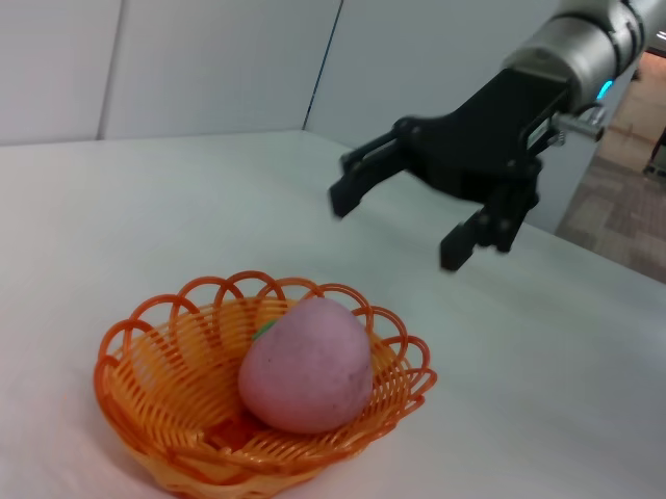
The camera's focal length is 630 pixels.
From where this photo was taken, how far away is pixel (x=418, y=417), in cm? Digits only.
36.2
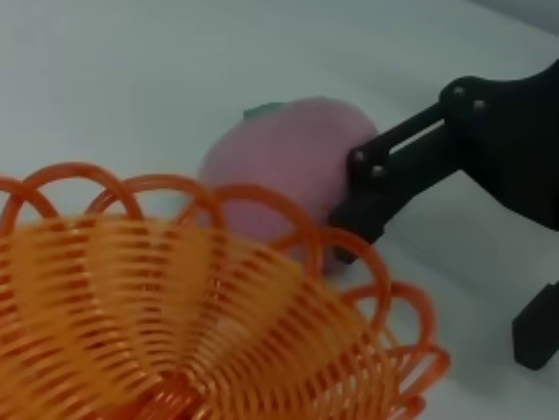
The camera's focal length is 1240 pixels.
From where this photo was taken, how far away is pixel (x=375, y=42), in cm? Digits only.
69.9
